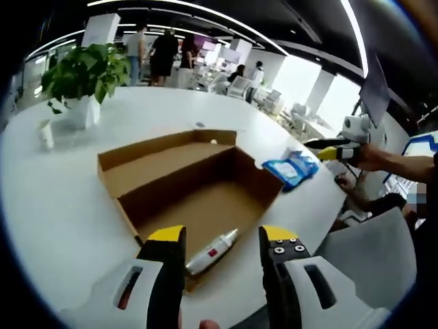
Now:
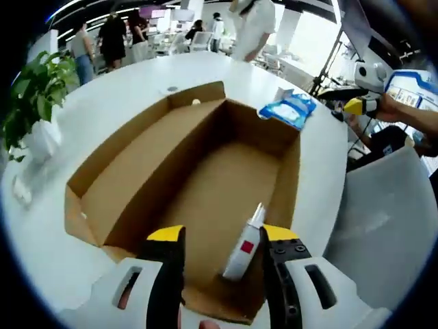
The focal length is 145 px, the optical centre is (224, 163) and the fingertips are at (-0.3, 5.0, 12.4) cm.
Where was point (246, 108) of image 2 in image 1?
[247, 157]
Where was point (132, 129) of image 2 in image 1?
[158, 143]
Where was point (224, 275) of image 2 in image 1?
[187, 266]
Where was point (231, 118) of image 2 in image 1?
[235, 162]
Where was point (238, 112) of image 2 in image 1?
[242, 158]
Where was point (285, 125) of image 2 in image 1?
[274, 178]
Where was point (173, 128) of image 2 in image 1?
[189, 154]
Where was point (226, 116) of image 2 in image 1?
[231, 159]
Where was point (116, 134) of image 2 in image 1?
[145, 142]
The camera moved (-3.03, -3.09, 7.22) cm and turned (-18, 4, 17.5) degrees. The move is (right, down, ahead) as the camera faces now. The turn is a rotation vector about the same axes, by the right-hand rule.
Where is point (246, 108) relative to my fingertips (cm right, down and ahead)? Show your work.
Same point in image 1: (247, 157)
Lens distortion: too large to triangulate
Depth ~ 24.8 cm
Right of the camera ~ 4.1 cm
Down from the camera ~ -9.9 cm
From the fingertips = (right, down, depth) - fingertips = (4.1, -9.9, 24.8) - (-0.3, 5.0, 12.4) = (4.4, -14.9, 12.4) cm
Between the fingers? no
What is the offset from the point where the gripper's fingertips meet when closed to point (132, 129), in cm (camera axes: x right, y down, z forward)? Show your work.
Same point in image 1: (158, 143)
Lens distortion: too large to triangulate
Depth ~ 23.9 cm
Right of the camera ~ -18.1 cm
Down from the camera ~ -6.8 cm
From the fingertips = (right, down, depth) - fingertips = (-18.1, -6.8, 23.9) - (-0.3, 5.0, 12.4) = (-17.8, -11.8, 11.5) cm
Between the fingers? no
